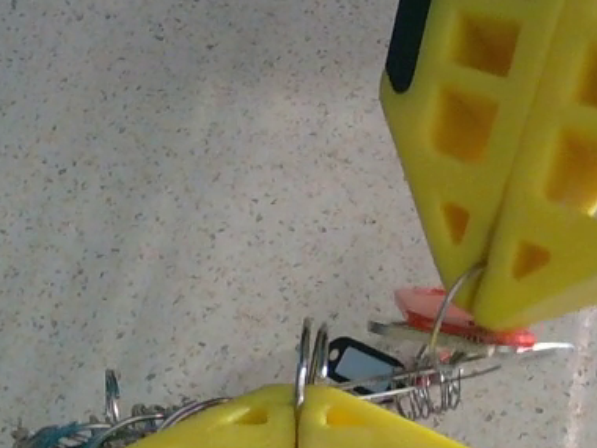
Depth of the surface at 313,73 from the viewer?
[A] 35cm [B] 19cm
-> A
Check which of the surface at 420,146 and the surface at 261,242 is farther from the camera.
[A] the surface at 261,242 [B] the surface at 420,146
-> A
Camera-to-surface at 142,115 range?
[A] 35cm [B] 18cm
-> A
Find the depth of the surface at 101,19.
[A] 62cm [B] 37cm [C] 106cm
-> B
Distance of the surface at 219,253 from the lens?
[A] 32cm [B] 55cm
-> A
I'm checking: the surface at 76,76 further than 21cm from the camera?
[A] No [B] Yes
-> B
